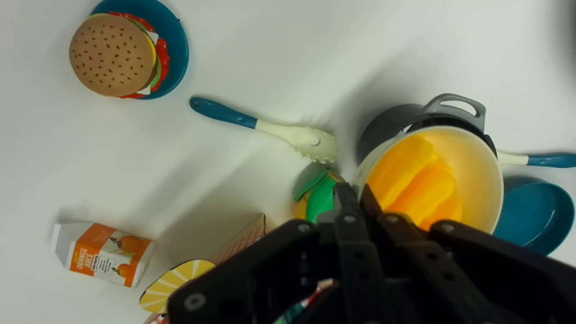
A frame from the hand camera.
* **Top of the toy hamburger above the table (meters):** 0.07
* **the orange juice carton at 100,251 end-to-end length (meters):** 0.11
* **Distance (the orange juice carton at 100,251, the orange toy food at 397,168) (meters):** 0.33
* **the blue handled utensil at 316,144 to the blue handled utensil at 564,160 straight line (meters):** 0.30
